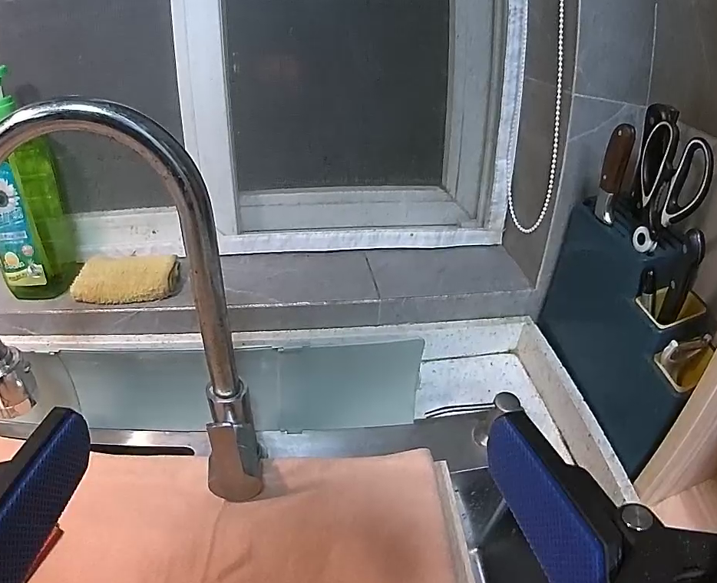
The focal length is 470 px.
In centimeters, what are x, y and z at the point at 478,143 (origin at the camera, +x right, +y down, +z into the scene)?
(17.1, -20.2, 62.2)

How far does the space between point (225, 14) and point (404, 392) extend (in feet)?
1.498

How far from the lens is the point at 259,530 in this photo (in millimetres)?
334

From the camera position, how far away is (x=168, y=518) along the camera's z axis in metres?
0.331

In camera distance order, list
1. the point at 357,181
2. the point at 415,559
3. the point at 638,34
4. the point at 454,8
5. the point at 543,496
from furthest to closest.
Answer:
the point at 357,181
the point at 454,8
the point at 638,34
the point at 415,559
the point at 543,496

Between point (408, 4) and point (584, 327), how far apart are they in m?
0.427

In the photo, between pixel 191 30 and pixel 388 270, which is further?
pixel 388 270

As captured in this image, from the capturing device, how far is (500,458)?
10.7 centimetres

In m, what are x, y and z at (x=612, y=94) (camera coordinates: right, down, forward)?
(0.291, -0.212, 0.442)

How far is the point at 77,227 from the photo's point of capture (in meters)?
0.540

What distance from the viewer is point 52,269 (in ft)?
1.576

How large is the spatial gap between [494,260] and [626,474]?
1.086 ft

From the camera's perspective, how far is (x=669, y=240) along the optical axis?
0.381 meters

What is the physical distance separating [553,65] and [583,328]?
0.287 metres

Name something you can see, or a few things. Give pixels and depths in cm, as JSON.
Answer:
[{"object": "knife block", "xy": [629, 295], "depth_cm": 40.1}]

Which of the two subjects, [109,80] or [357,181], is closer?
[109,80]

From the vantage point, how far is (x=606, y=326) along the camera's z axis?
0.436 m

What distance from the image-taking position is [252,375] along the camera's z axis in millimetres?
426
